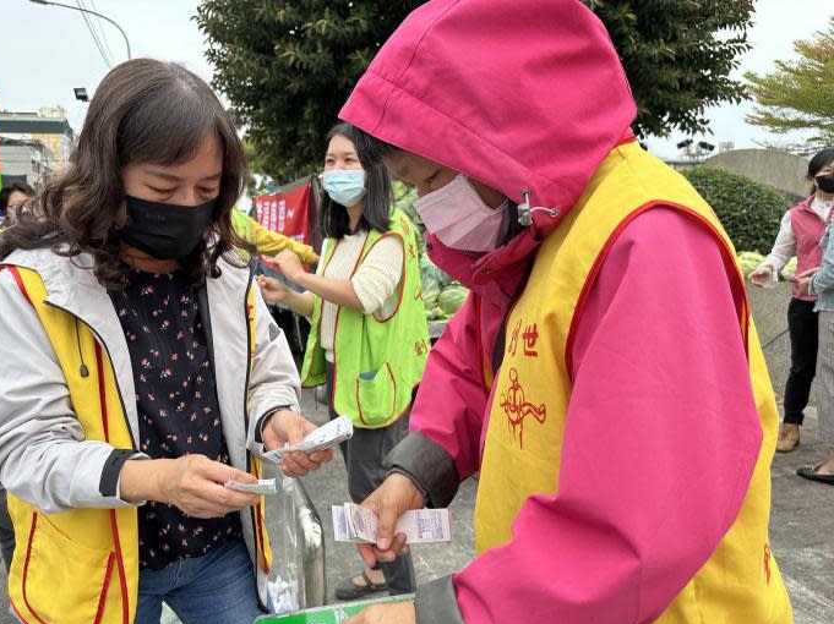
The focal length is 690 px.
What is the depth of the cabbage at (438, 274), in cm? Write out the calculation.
Edges: (422, 255), (451, 285)
Physical span ≈ 33.1 cm
Span in the image = √((451 − 422)² + (285 − 255)²) = 42 px
Distance = focal length × physical span ÷ span in the image = 690 × 33.1 ÷ 42 = 543.8 cm
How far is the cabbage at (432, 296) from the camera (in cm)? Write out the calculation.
Edges: (431, 282), (431, 311)
Physical span ≈ 22.1 cm
Span in the image = 311 − 282 = 29 px
Distance = focal length × physical span ÷ span in the image = 690 × 22.1 ÷ 29 = 525.8 cm
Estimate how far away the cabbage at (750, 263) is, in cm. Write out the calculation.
Edges: (747, 251), (747, 278)
Physical span ≈ 24.4 cm
Span in the image = 278 − 251 = 27 px
Distance = focal length × physical span ÷ span in the image = 690 × 24.4 ÷ 27 = 623.6 cm
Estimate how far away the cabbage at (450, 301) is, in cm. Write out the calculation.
Edges: (465, 288), (441, 311)
Physical span ≈ 24.8 cm
Span in the image = √((465 − 441)² + (311 − 288)²) = 33 px
Distance = focal length × physical span ÷ span in the image = 690 × 24.8 ÷ 33 = 518.5 cm
